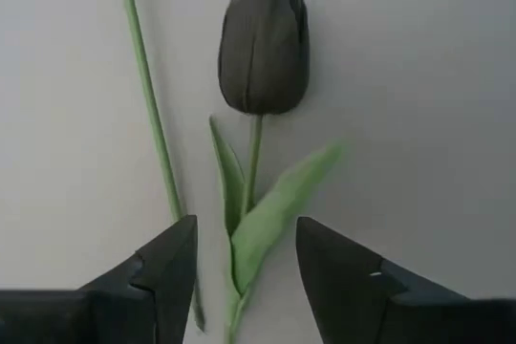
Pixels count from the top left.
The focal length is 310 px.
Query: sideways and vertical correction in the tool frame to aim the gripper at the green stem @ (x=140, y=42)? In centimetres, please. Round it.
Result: left by 5 centimetres and up by 6 centimetres
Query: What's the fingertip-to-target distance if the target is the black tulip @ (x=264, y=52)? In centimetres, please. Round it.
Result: 6 centimetres
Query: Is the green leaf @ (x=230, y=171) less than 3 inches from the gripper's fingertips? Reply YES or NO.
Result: YES
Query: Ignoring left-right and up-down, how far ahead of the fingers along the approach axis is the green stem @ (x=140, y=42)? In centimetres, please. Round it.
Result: 7 centimetres
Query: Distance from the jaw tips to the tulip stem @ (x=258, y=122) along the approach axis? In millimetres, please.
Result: 46 millimetres
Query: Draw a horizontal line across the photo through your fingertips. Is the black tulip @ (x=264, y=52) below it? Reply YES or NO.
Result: NO
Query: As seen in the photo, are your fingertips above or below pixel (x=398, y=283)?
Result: above
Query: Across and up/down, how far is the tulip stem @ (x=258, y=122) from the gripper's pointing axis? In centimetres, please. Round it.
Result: right by 1 centimetre and up by 3 centimetres
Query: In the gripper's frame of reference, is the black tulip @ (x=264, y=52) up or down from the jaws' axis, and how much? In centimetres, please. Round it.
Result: up by 6 centimetres
